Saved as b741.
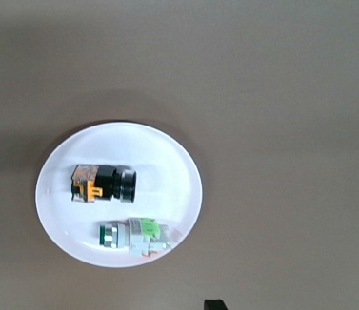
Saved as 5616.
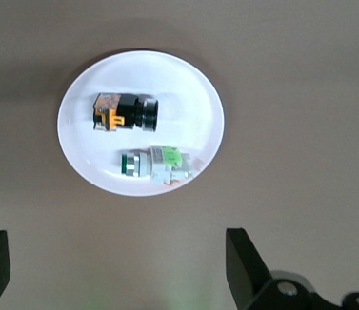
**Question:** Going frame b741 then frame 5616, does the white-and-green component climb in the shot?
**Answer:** Yes.

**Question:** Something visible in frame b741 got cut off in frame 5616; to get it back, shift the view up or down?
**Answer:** Up.

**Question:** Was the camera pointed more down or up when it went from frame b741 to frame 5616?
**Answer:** Down.

